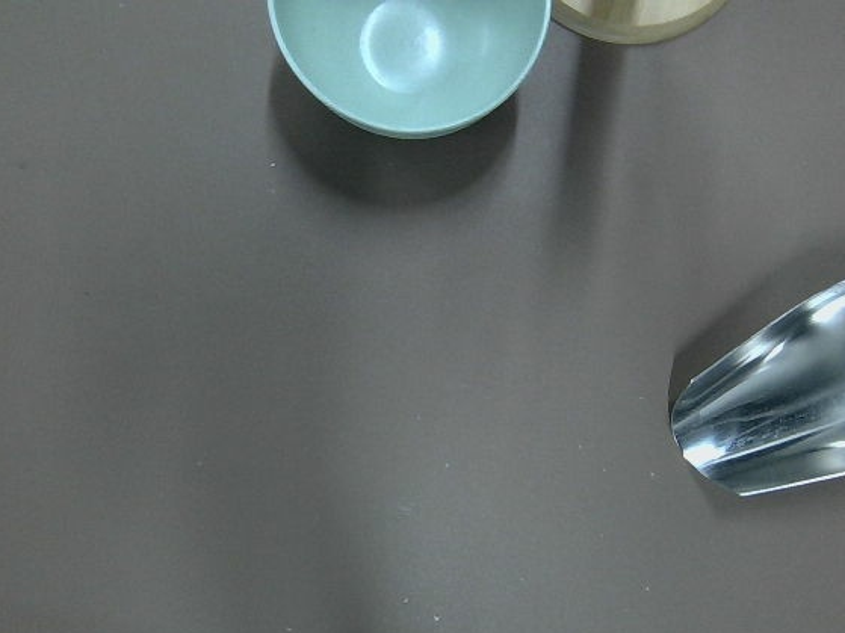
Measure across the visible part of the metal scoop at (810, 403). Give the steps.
Real size ≈ 9.2 cm
Opposite edges: (789, 312), (828, 478)
Size in pixels = √((828 − 789)² + (478 − 312)²) = 171 px
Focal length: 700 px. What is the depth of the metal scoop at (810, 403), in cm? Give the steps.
Depth = focal length × real size / size in pixels = 700 × 9.2 / 171 = 37.7 cm
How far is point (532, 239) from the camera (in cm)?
38.8
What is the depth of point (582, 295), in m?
0.389
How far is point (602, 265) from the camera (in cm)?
39.0
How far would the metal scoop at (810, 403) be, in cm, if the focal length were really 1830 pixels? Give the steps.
Depth = focal length × real size / size in pixels = 1830 × 9.2 / 171 = 98.5 cm
